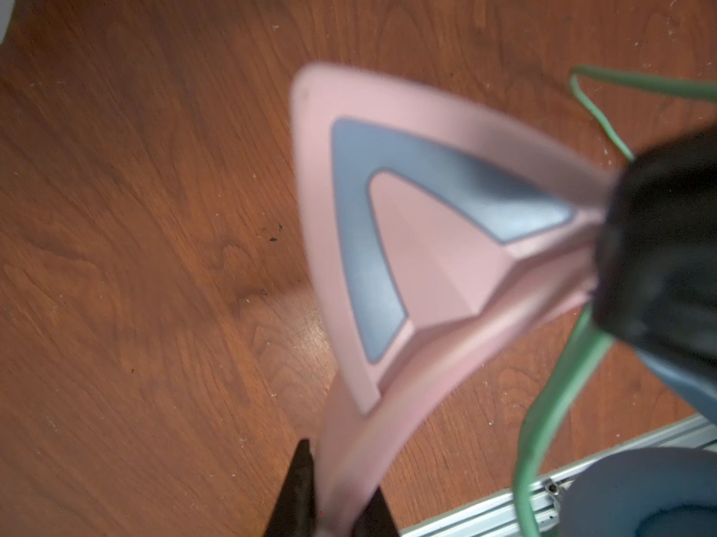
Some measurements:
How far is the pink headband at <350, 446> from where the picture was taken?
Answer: 5.7 cm, roughly.
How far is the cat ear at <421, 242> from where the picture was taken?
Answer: 4.7 cm, roughly.
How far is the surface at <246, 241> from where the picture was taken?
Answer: 18.4 cm, roughly.
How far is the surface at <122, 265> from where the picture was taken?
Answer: 17.2 cm, roughly.
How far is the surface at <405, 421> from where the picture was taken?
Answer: 5.4 cm, roughly.
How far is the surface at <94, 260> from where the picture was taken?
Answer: 16.7 cm, roughly.
